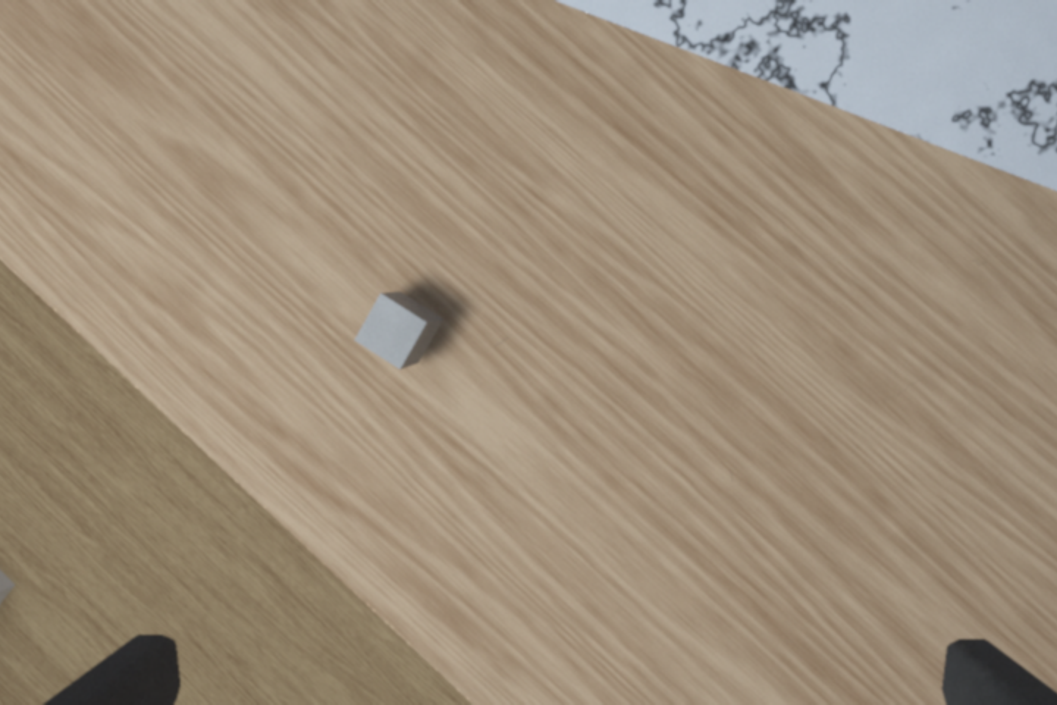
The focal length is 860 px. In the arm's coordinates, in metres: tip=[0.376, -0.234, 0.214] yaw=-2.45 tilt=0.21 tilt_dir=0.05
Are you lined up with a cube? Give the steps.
Cube: at (398, 329)
Where the gripper would land: (666, 381)
Offset right in the picture: about -0.104 m
Offset up in the picture: about 0.021 m
Picture right, in the arm's axes = (cos(yaw), sin(yaw)) = (cos(-2.45), sin(-2.45)) = (-0.770, -0.638)
Picture up, in the arm's axes = (-sin(yaw), cos(yaw)) = (0.638, -0.770)
Move = offset right * picture right + offset up * picture up = -0.104 * (-0.770, -0.638) + 0.021 * (0.638, -0.770) = (0.093, 0.050) m
Target = tip + move = (0.376, -0.234) + (0.093, 0.050) = (0.469, -0.184) m
Distance to move = sqrt(0.093^2 + 0.050^2) = 0.106 m
Lined up (within 0.02 m)? 0.106 >= 0.02, so no
